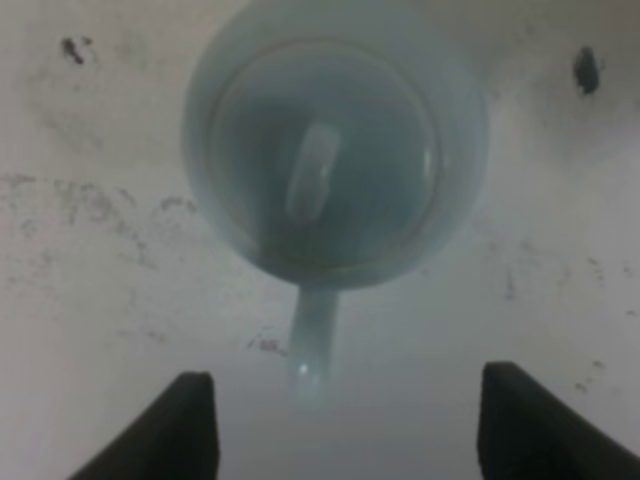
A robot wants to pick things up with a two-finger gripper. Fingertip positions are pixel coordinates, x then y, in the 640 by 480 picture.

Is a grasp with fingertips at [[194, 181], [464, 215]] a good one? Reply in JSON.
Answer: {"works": true}

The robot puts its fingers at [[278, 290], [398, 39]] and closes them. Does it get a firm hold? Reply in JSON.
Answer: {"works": true}

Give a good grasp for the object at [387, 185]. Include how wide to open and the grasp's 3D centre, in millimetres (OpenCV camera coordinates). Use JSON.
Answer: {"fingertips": [[202, 87], [448, 238]], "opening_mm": 90, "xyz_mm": [2, -25, 190]}

